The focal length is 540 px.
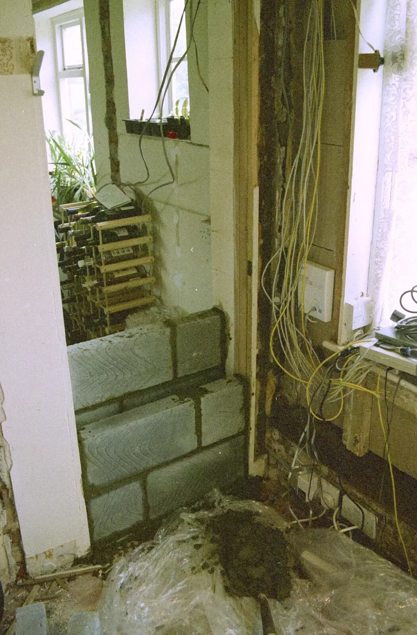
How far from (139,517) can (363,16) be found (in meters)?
2.00

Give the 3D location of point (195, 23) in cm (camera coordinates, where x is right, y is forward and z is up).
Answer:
(-6, 261, 142)

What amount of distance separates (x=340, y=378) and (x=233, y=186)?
0.86 metres

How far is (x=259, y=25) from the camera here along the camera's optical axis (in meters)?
1.92

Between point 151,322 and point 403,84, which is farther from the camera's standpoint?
point 151,322

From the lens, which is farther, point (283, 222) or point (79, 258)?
point (79, 258)

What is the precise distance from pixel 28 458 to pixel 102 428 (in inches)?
10.9

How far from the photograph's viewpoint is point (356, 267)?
205 centimetres

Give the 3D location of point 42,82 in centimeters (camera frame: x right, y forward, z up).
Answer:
(-156, 506, 221)

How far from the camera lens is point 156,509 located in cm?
222

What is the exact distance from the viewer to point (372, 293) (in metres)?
2.08

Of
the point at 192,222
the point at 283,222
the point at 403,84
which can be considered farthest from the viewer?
the point at 192,222

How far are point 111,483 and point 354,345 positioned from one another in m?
1.07

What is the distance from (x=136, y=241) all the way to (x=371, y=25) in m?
1.82

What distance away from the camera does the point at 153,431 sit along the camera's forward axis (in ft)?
6.91

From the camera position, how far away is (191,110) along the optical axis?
2.71m

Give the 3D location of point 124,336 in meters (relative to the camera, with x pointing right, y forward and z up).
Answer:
(-0.33, 2.09, -0.07)

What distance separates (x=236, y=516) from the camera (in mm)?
2166

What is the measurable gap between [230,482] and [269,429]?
0.30 meters

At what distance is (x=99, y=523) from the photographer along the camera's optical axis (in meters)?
2.10

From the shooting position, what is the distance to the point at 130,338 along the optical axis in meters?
2.08

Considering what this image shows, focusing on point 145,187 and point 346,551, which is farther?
point 145,187

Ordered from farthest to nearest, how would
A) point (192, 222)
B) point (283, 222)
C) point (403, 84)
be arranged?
point (192, 222) > point (283, 222) > point (403, 84)
